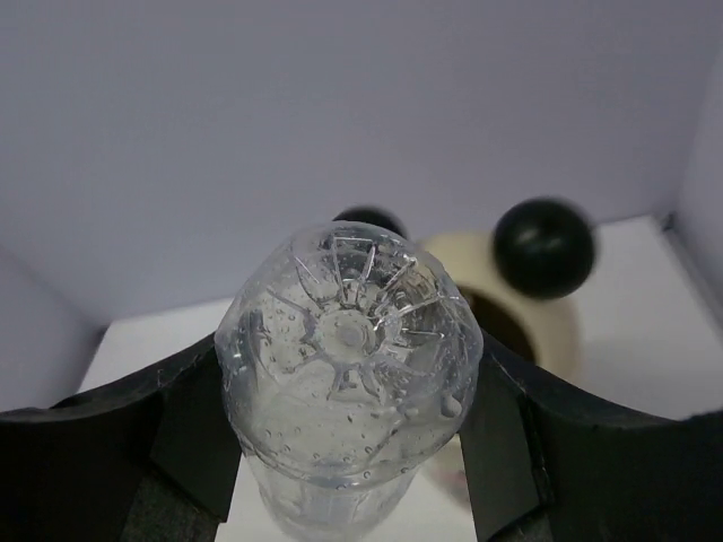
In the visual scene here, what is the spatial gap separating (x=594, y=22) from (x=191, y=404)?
604mm

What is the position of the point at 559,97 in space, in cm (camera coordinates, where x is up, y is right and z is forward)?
(22.4, 24.8, 58.1)

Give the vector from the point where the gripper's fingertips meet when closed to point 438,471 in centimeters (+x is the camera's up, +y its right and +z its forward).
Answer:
(-17.0, 6.9, 26.1)

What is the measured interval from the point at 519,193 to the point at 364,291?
24.99 inches

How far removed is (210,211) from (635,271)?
68.3 cm

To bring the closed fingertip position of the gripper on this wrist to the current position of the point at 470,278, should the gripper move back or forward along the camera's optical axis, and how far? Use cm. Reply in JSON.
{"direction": "forward", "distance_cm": 18.2}

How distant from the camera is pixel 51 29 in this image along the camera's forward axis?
1.737ft

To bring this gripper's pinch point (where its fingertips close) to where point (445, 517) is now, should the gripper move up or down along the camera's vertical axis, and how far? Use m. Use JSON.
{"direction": "down", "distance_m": 0.282}

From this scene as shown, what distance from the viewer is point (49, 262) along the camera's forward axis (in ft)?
2.75

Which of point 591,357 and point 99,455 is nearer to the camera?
point 99,455

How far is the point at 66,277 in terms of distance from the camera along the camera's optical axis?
0.87m

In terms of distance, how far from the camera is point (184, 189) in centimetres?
70.3

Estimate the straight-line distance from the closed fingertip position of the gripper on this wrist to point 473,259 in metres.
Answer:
0.21

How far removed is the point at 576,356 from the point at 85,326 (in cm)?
102.8

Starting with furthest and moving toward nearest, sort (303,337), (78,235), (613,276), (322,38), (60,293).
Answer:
(60,293) > (78,235) > (613,276) > (322,38) > (303,337)

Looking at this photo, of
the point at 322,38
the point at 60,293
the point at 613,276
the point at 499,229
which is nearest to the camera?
the point at 499,229

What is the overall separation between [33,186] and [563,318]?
79.9 centimetres

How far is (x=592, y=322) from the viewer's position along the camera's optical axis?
0.64 meters

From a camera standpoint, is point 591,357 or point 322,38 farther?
point 591,357

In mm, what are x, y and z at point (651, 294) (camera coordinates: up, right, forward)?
(-39, 411, 645)

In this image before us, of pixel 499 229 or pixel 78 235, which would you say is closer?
pixel 499 229

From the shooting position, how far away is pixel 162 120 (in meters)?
0.61

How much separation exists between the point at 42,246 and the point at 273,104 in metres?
0.55

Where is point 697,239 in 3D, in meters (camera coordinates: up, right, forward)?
(0.041, 0.485, 0.652)

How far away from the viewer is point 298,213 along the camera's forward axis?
73.5 centimetres

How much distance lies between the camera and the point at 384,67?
55.5cm

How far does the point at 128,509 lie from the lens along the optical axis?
0.234ft
